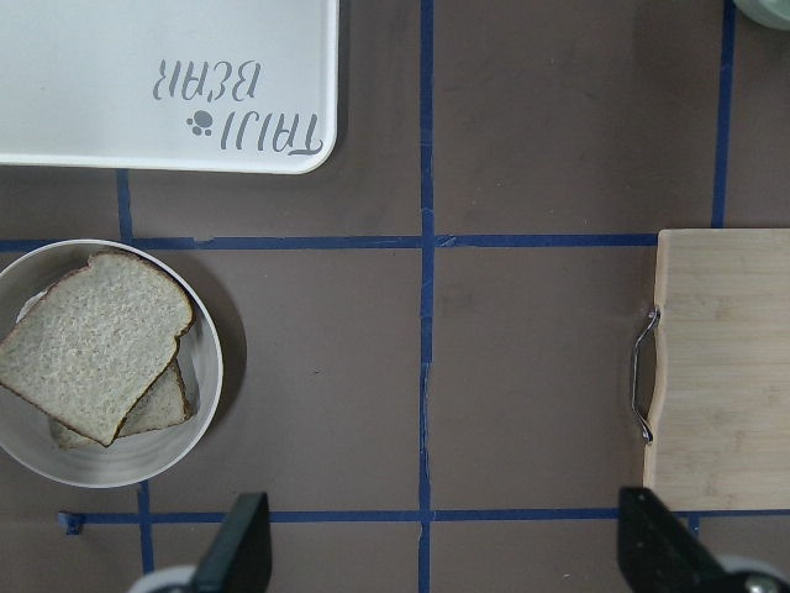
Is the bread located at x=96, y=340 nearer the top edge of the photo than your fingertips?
Yes.
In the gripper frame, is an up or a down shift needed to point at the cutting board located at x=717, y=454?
It's down in the gripper's frame.
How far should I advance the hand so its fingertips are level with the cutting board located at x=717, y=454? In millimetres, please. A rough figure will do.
Around 310 mm to go.
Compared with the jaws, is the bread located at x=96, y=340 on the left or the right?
Going by the photo, left.
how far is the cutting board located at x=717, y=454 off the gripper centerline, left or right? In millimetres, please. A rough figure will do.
From here, 255 mm to the right.
